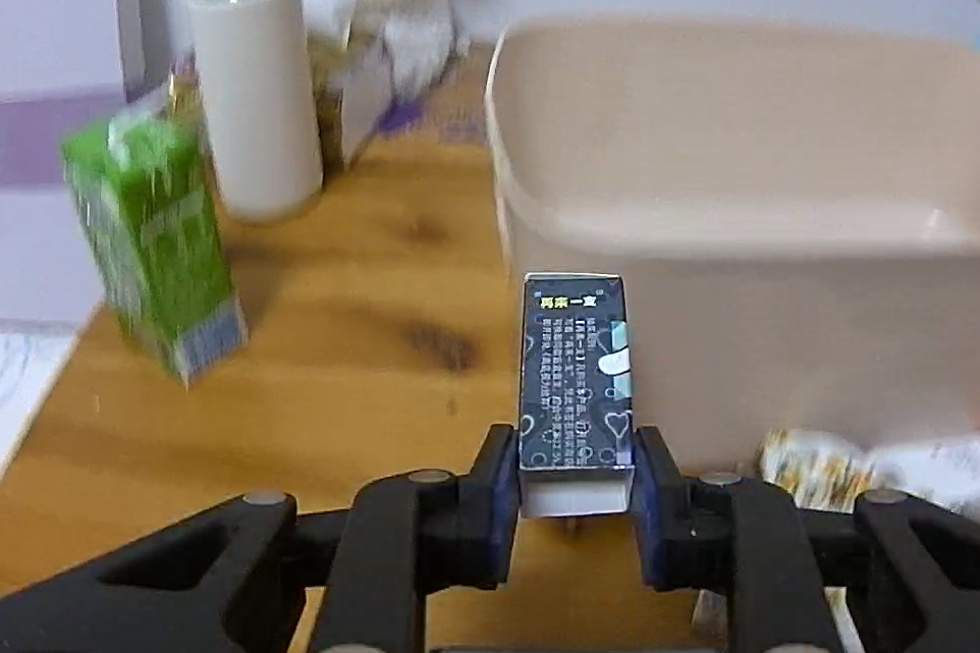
1. Between saying the green carton seen at x=137, y=173 is on the photo's right and saying it is on the photo's left, which is the mistake, the first or the second?
the first
2. If the green carton seen at x=137, y=173 is the target, which direction of camera turn would worsen the aim, left or right?
right
3. For the beige plastic tub seen at x=923, y=270 to come early in a sideways sweep across the picture, which side should the sweep start on, right or left?
right
4. Which would need a smaller patch of clear table to be put down, the green carton seen at x=137, y=173 or the dark box seen at x=573, y=362?
the dark box
5. Comparing the green carton seen at x=137, y=173 with the dark box seen at x=573, y=362, is it an error to call the green carton seen at x=137, y=173 the larger one?
no
